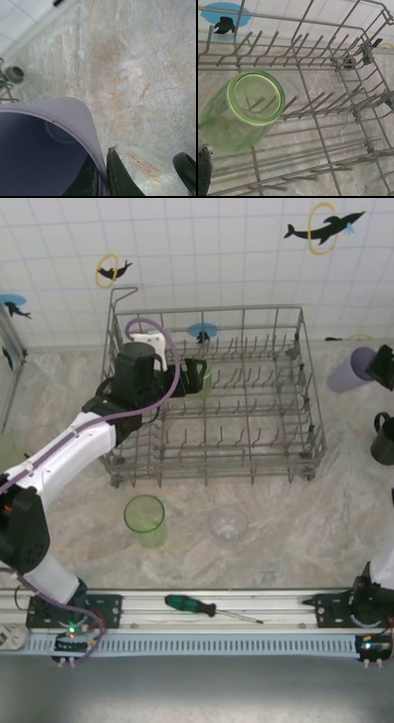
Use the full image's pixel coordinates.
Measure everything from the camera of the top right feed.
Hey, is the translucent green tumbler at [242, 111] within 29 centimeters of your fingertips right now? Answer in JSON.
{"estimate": true}
